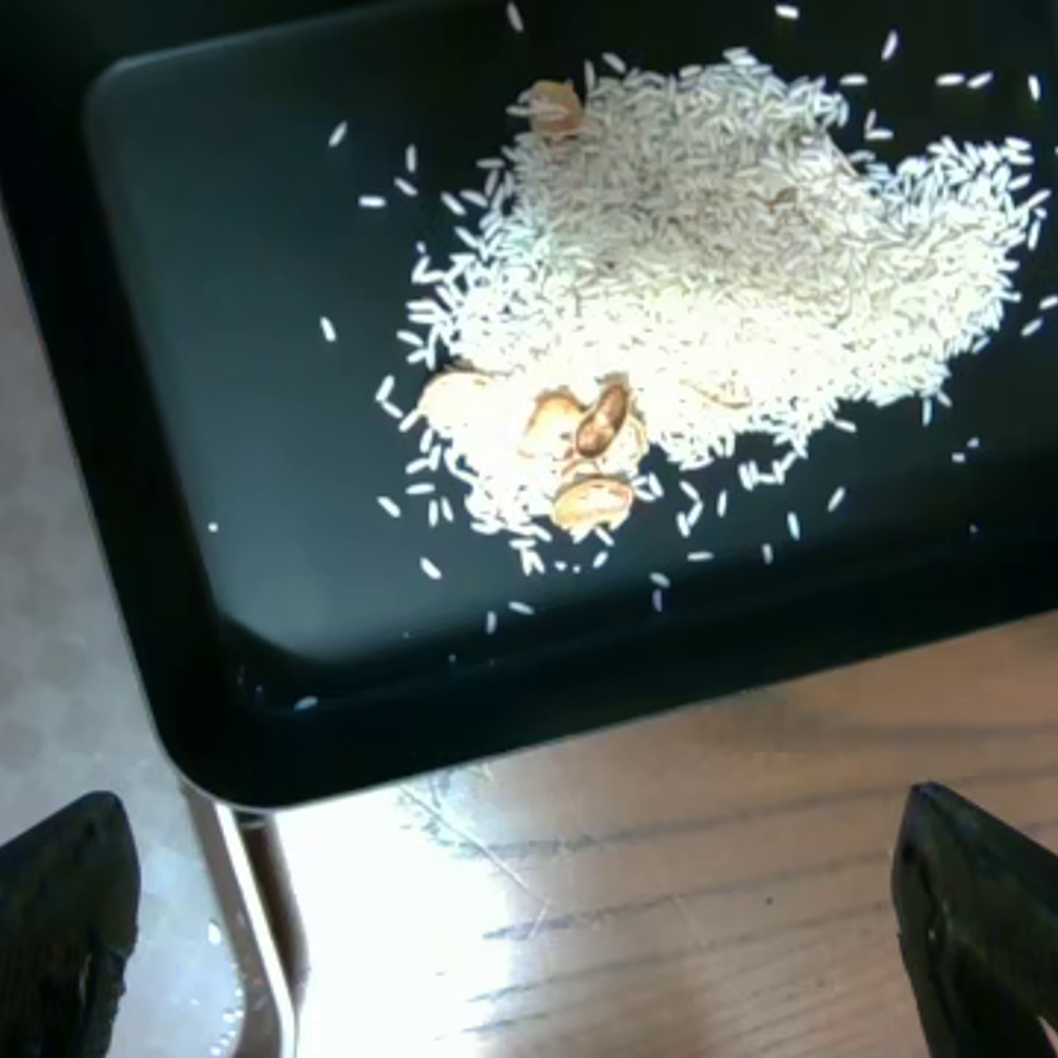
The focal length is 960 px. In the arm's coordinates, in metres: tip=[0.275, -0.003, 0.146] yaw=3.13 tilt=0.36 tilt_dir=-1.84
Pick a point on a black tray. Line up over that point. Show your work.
Black tray: at (242, 351)
Going straight down, the gripper lands at: (441, 610)
Gap right in the image ≈ -0.050 m
Gap up in the image ≈ 0.066 m
Image right, in the arm's axes = (cos(yaw), sin(yaw)) = (cos(3.13), sin(3.13)) = (-1.000, 0.012)
Image up, in the arm's axes = (-sin(yaw), cos(yaw)) = (-0.012, -1.000)
Move = gap right × image right + gap up × image up = -0.050 × (-1.000, 0.012) + 0.066 × (-0.012, -1.000) = (0.049, -0.067) m
Target = tip + move = (0.275, -0.003) + (0.049, -0.067) = (0.324, -0.070) m
Length of the move = √(0.049² + (-0.067)²) = 0.083 m
Lined up to begin with (within 0.02 m)? 0.083 ≥ 0.02, so no
